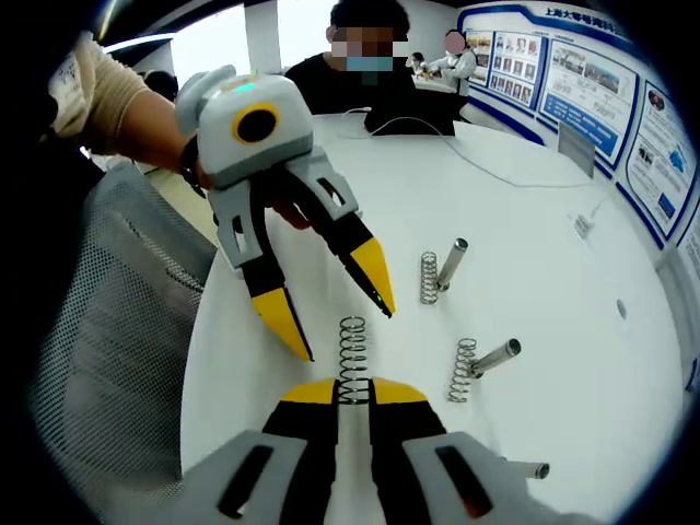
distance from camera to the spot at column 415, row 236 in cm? Approx. 24.8 cm.
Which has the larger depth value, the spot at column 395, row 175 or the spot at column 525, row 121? The spot at column 525, row 121.
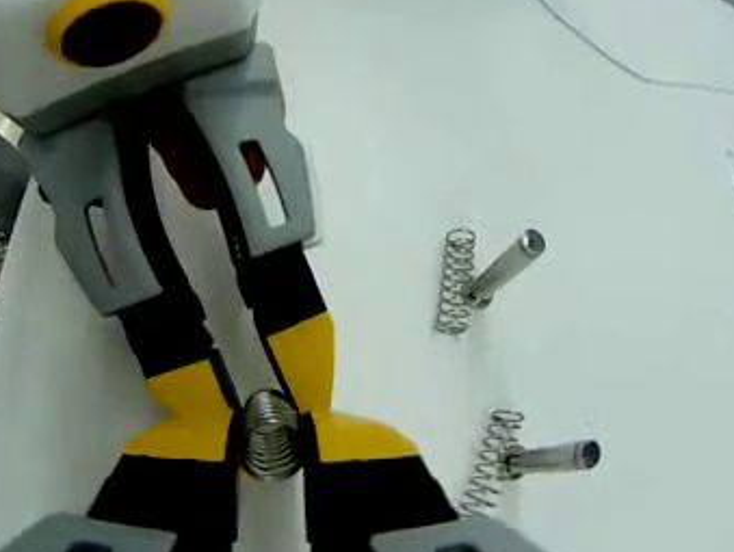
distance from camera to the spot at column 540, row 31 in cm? Approx. 34.8 cm.
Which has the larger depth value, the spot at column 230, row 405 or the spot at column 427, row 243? The spot at column 427, row 243.
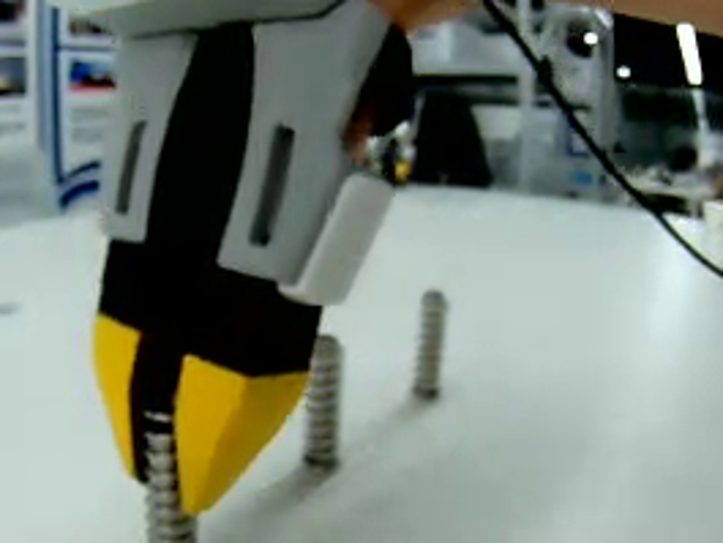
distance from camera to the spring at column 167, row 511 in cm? Approx. 14.6 cm.
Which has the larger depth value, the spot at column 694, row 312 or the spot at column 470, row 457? The spot at column 694, row 312.
